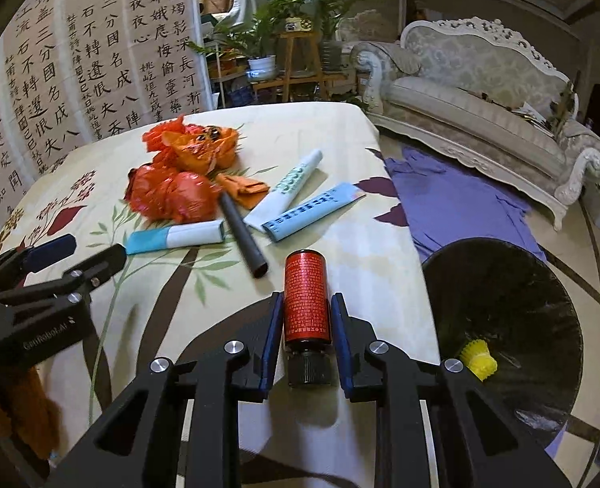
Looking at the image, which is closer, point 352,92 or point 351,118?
point 351,118

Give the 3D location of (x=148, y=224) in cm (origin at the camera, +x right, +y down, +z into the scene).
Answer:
(-13.6, -1.7, 19.1)

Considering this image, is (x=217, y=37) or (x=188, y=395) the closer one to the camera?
(x=188, y=395)

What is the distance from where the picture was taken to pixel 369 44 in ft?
3.914

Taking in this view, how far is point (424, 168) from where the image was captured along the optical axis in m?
1.304

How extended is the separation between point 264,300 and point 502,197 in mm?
1597

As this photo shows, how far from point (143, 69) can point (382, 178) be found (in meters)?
1.127

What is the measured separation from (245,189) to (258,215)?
0.025m

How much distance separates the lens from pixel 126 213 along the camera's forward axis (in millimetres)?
207

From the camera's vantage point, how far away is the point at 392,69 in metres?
1.234

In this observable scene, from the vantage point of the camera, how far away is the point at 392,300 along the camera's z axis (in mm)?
133

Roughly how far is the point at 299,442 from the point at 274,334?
0.057 metres

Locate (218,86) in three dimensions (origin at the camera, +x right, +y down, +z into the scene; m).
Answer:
(-0.488, -0.928, 1.188)

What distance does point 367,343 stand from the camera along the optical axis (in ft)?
0.273

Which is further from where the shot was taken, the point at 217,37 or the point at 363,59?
the point at 363,59

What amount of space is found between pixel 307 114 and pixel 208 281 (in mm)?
292

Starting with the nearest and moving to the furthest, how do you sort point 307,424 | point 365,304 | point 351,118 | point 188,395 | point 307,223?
1. point 188,395
2. point 307,424
3. point 365,304
4. point 307,223
5. point 351,118

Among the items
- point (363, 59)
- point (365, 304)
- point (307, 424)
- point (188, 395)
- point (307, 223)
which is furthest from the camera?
point (363, 59)

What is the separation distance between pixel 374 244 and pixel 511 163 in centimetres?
154.6

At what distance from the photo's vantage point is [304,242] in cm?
16.6

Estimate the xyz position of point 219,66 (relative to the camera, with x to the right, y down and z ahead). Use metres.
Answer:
(-0.467, -1.001, 1.085)

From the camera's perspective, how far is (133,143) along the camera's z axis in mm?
343

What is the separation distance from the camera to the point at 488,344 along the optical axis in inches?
11.12
